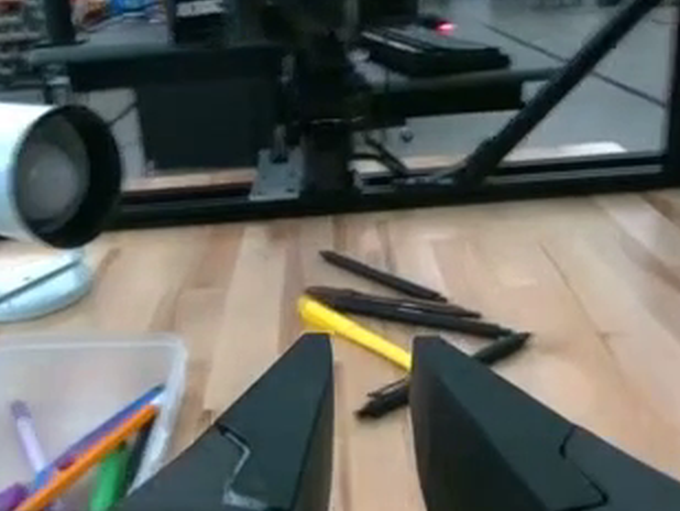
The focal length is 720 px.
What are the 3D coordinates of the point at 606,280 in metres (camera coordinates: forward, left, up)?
(0.563, -0.206, -0.019)

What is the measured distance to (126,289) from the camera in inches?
23.60

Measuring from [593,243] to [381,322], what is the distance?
0.219 metres

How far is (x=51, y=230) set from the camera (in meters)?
0.540

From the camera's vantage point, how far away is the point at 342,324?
510 millimetres

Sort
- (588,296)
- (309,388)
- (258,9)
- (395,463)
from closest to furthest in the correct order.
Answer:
1. (309,388)
2. (395,463)
3. (258,9)
4. (588,296)

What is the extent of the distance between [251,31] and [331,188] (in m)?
0.254

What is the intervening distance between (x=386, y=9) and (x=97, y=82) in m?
0.582

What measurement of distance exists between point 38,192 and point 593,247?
455mm

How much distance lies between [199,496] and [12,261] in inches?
26.19

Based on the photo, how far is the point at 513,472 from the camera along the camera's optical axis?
6.7cm

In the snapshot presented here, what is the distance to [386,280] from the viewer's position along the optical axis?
22.64 inches

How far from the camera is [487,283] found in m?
0.573

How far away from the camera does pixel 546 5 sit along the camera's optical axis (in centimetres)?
457.4

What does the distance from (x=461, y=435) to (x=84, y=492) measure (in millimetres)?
339

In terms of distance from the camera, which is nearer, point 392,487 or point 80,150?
point 392,487

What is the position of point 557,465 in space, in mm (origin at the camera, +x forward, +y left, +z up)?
(67, -20, -19)

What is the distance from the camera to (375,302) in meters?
0.538

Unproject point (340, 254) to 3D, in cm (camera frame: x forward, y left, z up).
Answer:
(63.9, 0.1, 0.1)

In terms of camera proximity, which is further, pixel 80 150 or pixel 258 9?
pixel 80 150

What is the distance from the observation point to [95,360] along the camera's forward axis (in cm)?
45.2

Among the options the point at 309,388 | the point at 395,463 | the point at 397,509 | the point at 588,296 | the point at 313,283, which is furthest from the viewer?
the point at 313,283

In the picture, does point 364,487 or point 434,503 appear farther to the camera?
point 364,487
